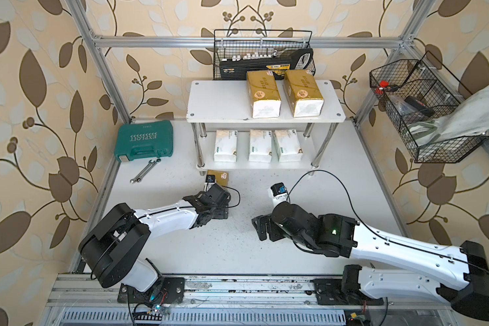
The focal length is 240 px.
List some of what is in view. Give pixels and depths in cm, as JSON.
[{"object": "green tool case", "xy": [153, 139], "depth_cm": 108.8}, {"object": "silver combination wrench", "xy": [137, 179], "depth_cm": 101.1}]
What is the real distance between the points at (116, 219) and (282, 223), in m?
0.35
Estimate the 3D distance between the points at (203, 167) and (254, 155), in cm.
21.0
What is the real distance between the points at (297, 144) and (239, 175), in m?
0.27
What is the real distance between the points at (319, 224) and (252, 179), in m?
0.48
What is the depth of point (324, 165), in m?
1.05
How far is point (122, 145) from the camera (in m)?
1.07
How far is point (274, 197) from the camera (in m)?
0.67
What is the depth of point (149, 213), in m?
0.52
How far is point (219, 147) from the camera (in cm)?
96.6
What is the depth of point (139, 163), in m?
1.07
